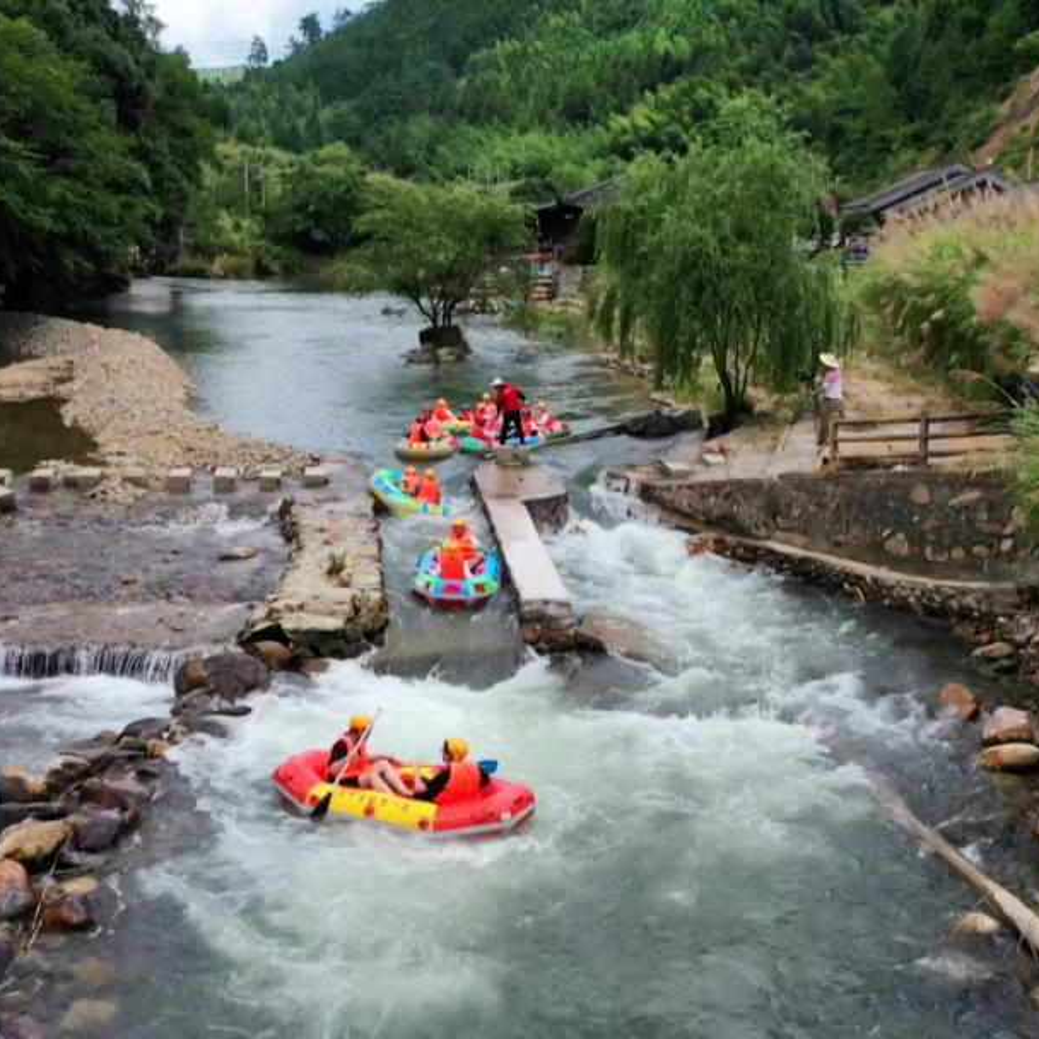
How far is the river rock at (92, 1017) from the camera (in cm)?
719.5
